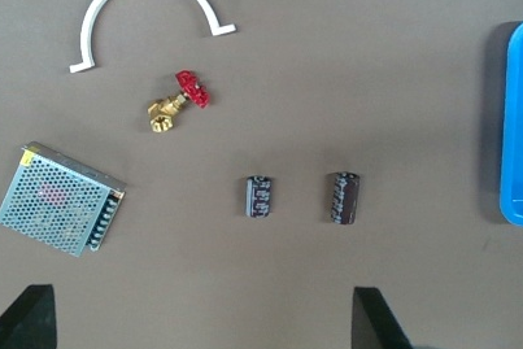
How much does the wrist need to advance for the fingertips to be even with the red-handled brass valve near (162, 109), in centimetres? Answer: 43.7
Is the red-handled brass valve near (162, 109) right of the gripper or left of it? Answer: left
